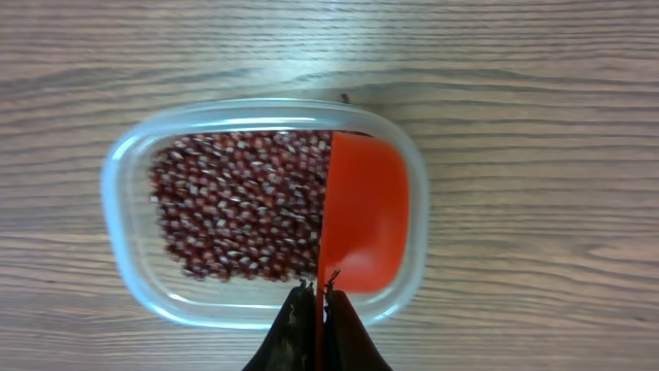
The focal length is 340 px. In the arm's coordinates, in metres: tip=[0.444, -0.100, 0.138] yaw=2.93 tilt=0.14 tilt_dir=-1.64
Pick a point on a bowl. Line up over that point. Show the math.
Bowl: pixel (239, 303)
Going straight down, the gripper lands at: (331, 175)
Gap right in the picture ≈ -0.052 m
Gap up in the picture ≈ -0.060 m
Picture right, in the arm's axes = (cos(yaw), sin(yaw)) = (cos(2.93), sin(2.93)) = (-0.978, 0.210)
Picture up, in the arm's axes = (-sin(yaw), cos(yaw)) = (-0.210, -0.978)
Move = gap right * picture right + gap up * picture up = -0.052 * (-0.978, 0.210) + (-0.060) * (-0.210, -0.978) = (0.063, 0.048) m
Target = tip + move = (0.444, -0.100) + (0.063, 0.048) = (0.507, -0.052) m
Distance to move = sqrt(0.063^2 + 0.048^2) = 0.079 m
Already lined up (within 0.02 m)? 0.079 >= 0.02, so no
